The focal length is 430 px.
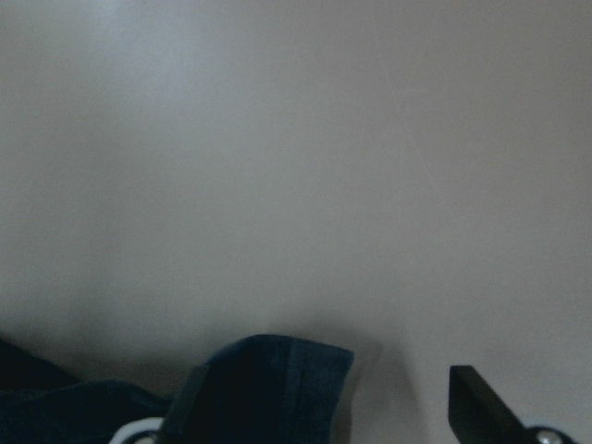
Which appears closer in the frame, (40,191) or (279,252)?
(279,252)

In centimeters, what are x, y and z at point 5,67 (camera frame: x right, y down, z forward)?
(-19.4, -10.2, 28.2)

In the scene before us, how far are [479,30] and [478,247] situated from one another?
12.4 cm

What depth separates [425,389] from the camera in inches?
6.82

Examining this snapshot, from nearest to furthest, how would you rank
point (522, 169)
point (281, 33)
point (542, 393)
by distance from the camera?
point (542, 393)
point (522, 169)
point (281, 33)

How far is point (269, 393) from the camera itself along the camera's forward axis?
0.591 ft

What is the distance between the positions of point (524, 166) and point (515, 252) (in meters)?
0.042

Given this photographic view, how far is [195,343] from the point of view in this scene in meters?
0.201

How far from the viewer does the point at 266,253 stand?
205mm

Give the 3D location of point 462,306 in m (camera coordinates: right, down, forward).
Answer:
(0.069, 0.036, 0.180)

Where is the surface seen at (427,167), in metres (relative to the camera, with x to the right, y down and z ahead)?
(0.062, -0.025, 0.204)

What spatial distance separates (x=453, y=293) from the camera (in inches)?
7.17

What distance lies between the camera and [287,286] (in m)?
0.199

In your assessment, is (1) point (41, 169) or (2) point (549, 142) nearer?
(2) point (549, 142)

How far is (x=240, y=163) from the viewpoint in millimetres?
222

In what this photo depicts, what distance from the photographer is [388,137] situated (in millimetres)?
214

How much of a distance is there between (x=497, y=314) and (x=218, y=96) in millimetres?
180

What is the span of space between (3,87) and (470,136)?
28.5 cm

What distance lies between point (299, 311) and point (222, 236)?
53mm

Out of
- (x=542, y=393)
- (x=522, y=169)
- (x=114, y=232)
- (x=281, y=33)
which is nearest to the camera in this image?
(x=542, y=393)

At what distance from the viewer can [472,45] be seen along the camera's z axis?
0.227 meters

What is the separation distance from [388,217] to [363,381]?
0.073 m

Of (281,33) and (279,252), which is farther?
(281,33)
